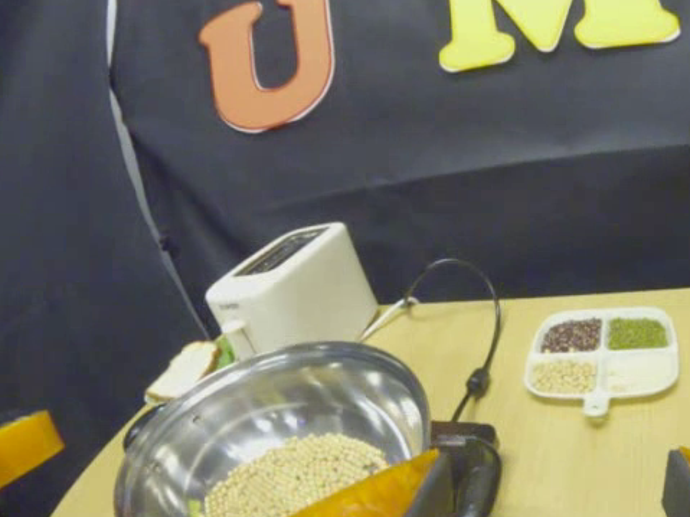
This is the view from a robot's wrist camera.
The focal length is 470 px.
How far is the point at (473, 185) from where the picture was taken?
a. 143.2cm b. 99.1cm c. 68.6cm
c
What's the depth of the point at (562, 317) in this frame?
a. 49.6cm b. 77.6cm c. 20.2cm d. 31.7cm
a
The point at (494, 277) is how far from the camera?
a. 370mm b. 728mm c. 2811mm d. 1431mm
b
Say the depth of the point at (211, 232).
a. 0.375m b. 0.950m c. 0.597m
b
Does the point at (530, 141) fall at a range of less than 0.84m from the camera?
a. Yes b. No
a
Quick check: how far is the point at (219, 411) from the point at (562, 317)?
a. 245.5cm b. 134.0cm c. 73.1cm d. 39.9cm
d
